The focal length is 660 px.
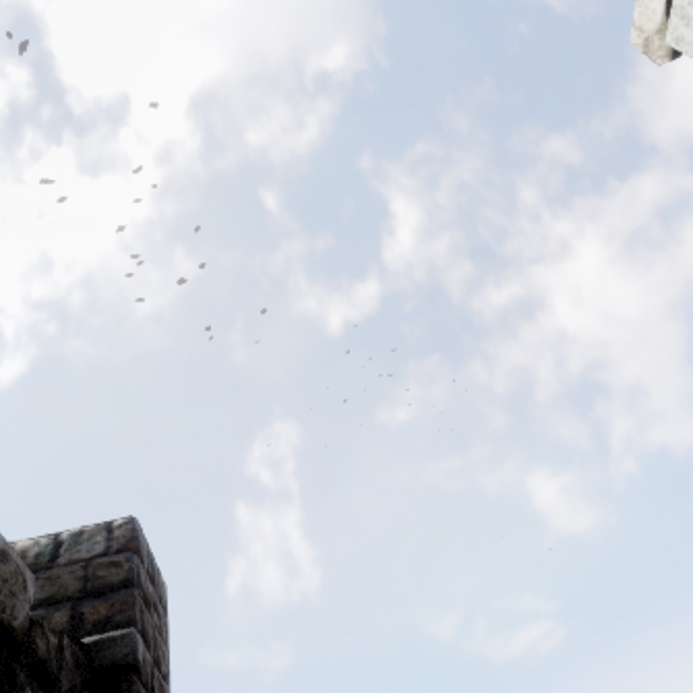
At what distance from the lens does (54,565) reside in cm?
515

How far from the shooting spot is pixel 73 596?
4945 mm

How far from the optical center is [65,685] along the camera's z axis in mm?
3939

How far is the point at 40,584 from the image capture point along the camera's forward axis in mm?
5031
